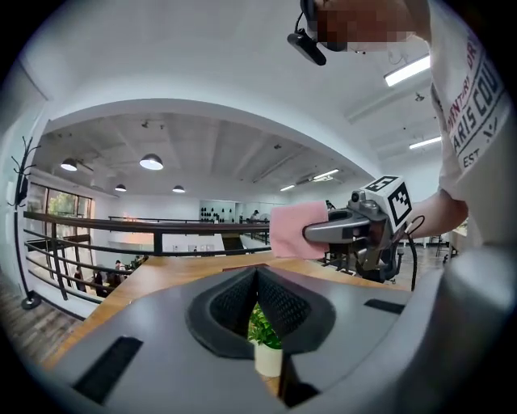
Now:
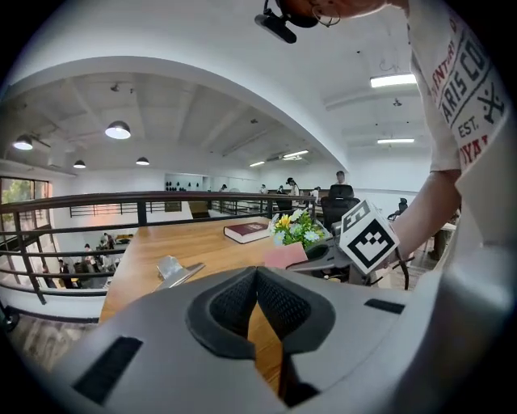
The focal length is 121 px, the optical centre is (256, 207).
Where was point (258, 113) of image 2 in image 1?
[280, 139]
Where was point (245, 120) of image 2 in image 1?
[269, 147]
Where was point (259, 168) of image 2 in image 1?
[290, 192]
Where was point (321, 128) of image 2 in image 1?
[348, 143]
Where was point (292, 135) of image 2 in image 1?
[318, 156]
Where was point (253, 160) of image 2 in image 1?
[283, 184]
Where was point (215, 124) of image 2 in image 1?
[242, 153]
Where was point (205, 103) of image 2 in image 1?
[230, 134]
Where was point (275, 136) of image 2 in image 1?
[302, 158]
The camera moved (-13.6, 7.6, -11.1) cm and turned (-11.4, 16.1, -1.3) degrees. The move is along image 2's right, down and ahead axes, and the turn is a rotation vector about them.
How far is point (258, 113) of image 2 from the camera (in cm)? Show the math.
Same point in image 1: (280, 139)
Lens distortion: too large to triangulate
Depth ≈ 303.6 cm
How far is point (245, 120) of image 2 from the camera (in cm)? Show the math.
Same point in image 1: (269, 147)
Lens distortion: too large to triangulate
Depth ≈ 341.2 cm
